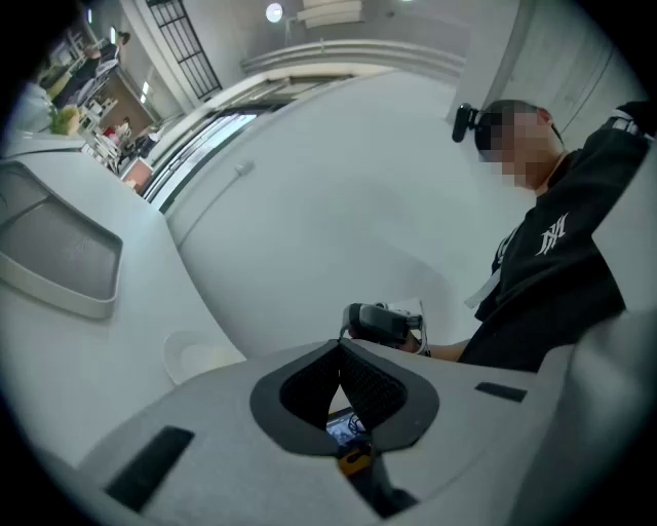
what is distance of the plate at (201, 355) to the camera
Use inches. -> 8.0 inches
Along the viewing direction, how far away is the surface at (359, 362)? Use inches. -> 3.1 inches
Not the pixel distance, the real one: how far is the surface at (334, 119) from the plate at (201, 355)? Use inches. -> 51.8 inches
What distance separates the surface at (359, 362) from the surface at (324, 129)? Use inches. -> 44.5 inches
What distance is the surface at (390, 223) from the camera at? Use inches. -> 21.5 inches
Depth of the surface at (324, 129) from the viewer? Use inches. -> 31.0 inches
Depth comparison between the surface at (190, 230) and the surface at (334, 119): which is farther? -> The surface at (334, 119)
what is distance of the surface at (302, 355) to the camera
Use inches. -> 3.2 inches
